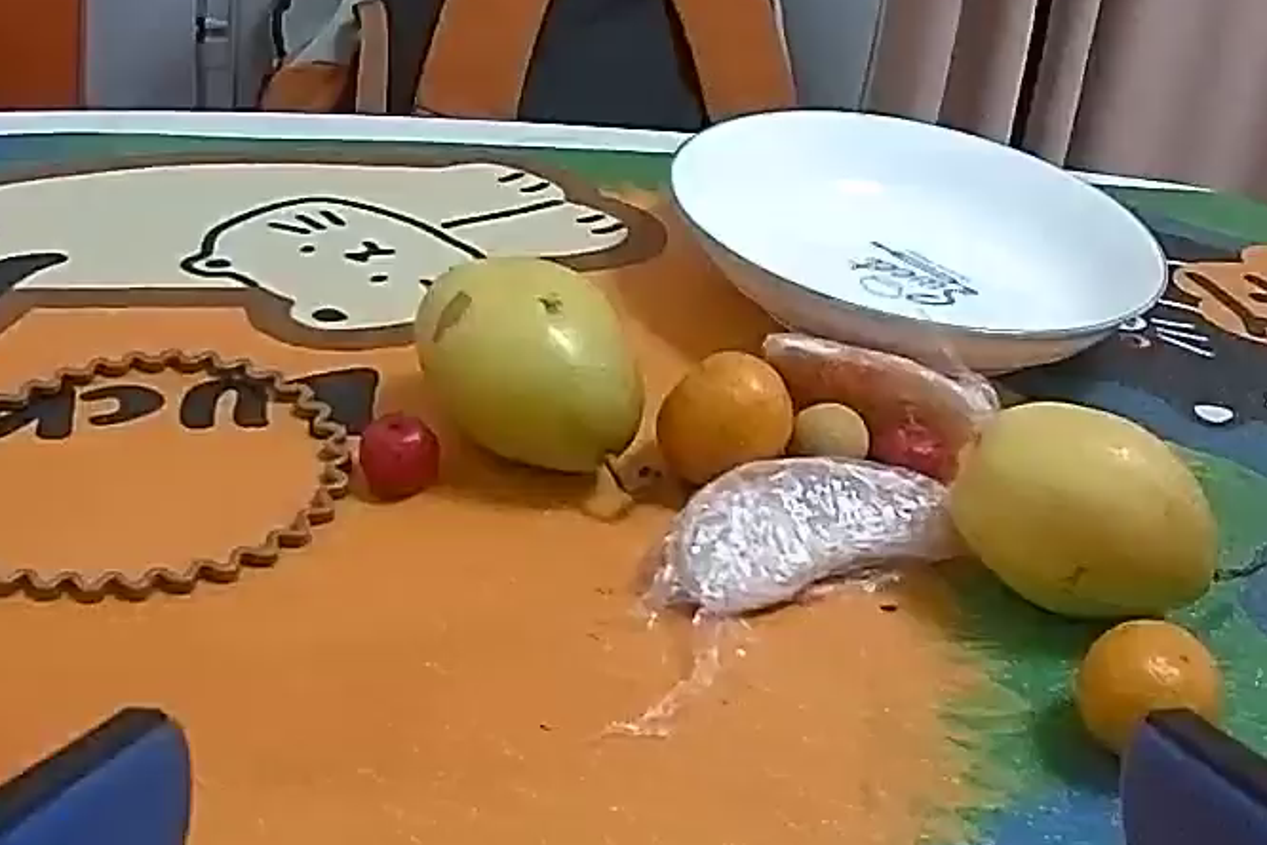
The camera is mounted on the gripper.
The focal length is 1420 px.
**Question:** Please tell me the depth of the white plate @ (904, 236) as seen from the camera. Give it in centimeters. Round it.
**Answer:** 61 centimeters

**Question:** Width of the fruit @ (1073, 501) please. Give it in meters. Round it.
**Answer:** 0.06 meters

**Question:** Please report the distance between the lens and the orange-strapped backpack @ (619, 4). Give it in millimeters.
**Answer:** 914 millimeters

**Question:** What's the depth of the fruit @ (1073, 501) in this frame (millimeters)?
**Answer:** 380 millimeters

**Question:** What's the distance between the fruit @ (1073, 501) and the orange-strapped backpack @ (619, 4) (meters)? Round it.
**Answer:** 0.62 meters

